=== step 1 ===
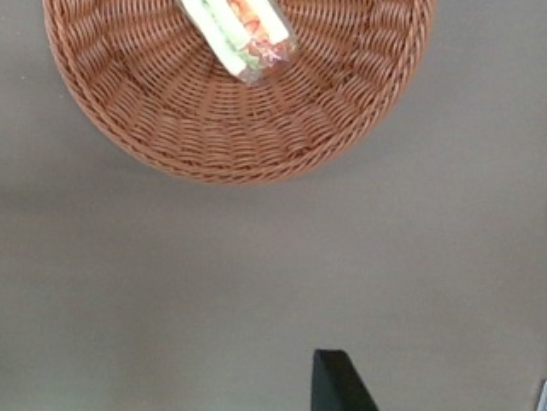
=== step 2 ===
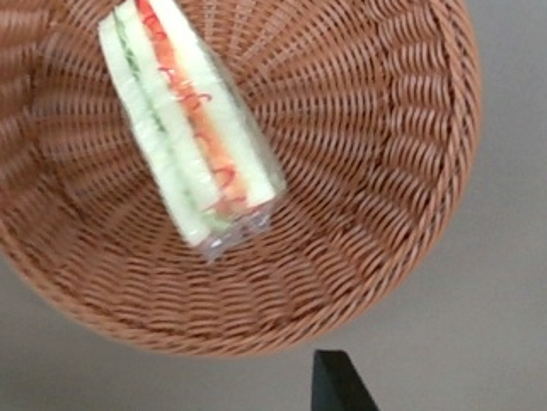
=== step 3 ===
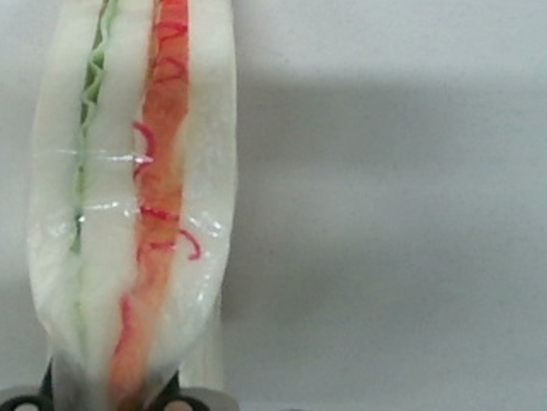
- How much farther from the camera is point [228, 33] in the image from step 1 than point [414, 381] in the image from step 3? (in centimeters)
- 16.7 centimeters
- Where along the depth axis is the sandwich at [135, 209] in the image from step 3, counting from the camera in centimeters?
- 13.3 centimeters
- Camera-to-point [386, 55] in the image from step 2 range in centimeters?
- 40.3 centimeters
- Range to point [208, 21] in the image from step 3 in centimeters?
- 15.4 centimeters
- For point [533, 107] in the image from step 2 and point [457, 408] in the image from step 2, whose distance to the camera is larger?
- point [457, 408] in the image from step 2
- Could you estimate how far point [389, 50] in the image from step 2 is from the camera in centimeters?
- 39.7 centimeters
